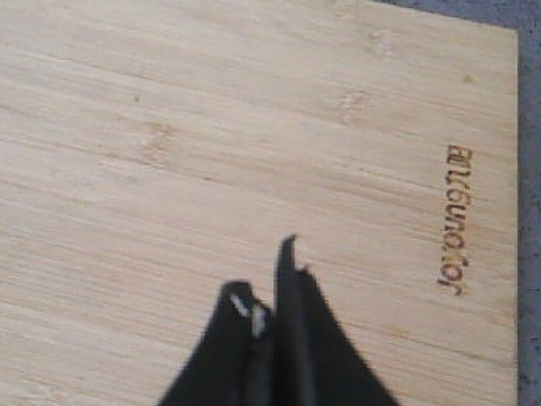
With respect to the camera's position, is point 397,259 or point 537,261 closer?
point 397,259

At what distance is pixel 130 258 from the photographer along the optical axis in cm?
27.2

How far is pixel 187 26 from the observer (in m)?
0.347

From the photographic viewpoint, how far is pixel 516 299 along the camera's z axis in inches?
11.11

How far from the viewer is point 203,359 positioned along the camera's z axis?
9.1cm

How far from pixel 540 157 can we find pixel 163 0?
184 mm

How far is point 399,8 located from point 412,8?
0.112ft

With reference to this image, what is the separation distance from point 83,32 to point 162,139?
71mm

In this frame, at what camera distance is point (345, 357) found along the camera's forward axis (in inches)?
3.59

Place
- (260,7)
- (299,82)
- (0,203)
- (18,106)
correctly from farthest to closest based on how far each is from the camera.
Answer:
1. (260,7)
2. (299,82)
3. (18,106)
4. (0,203)

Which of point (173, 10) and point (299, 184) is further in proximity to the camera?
point (173, 10)

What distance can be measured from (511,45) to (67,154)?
0.683 feet

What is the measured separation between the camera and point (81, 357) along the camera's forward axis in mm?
250

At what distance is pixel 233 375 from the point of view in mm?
88

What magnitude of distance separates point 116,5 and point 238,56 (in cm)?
6.3

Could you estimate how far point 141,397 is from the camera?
24.5 centimetres

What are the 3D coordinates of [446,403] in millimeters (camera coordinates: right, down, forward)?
(55, 62, 254)

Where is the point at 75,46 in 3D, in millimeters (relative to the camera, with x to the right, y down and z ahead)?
(-85, -68, 331)

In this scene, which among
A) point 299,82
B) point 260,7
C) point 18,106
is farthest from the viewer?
point 260,7

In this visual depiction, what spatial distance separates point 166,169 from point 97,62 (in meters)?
0.065

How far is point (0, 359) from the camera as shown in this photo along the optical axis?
24.7 cm

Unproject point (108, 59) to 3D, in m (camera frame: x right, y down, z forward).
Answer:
(-0.070, -0.062, 0.328)
